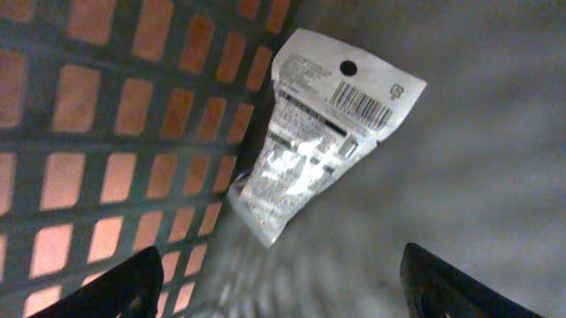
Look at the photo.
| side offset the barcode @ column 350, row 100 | right: 3.5 centimetres |
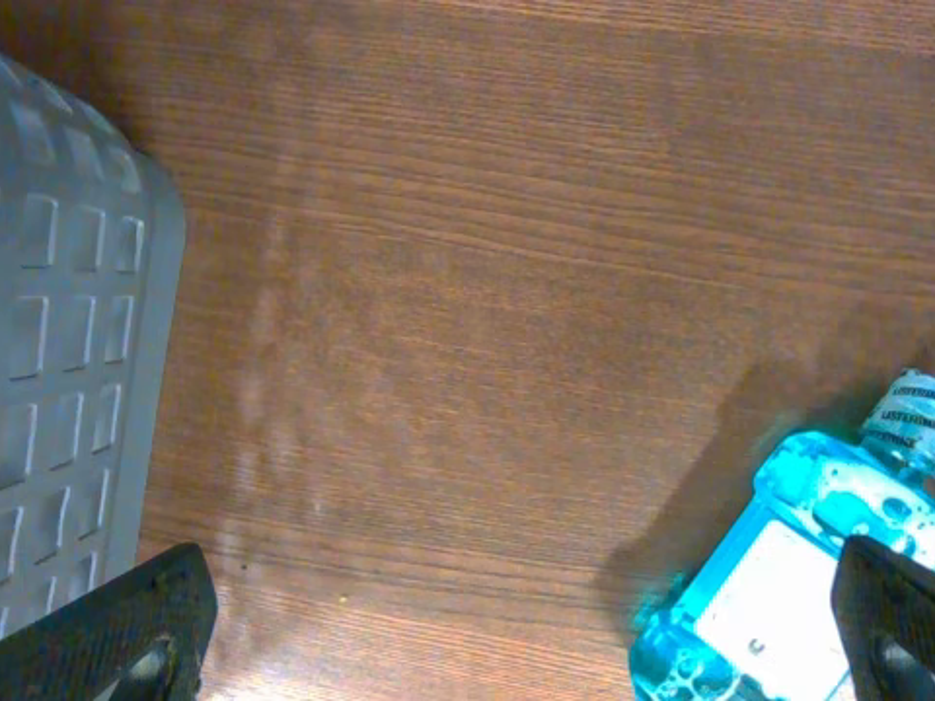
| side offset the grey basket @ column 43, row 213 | left: 16.4 centimetres |
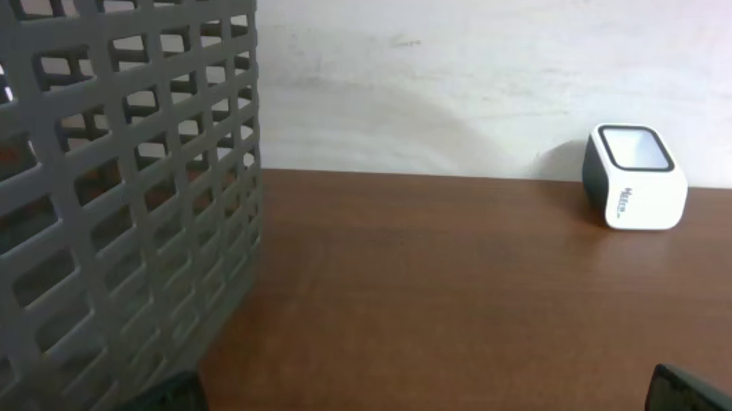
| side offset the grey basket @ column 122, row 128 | left: 13.4 centimetres |
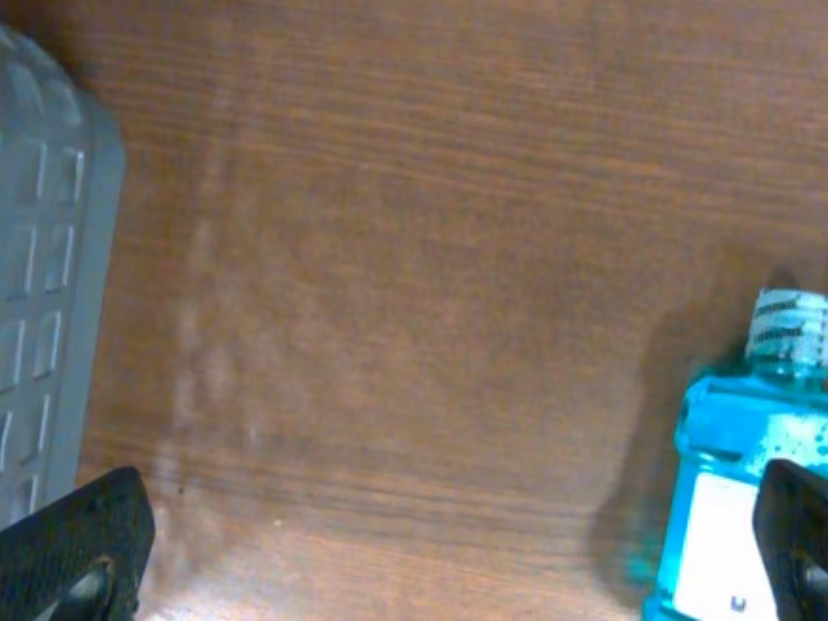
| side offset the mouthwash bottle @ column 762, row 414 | right: 12.0 centimetres |
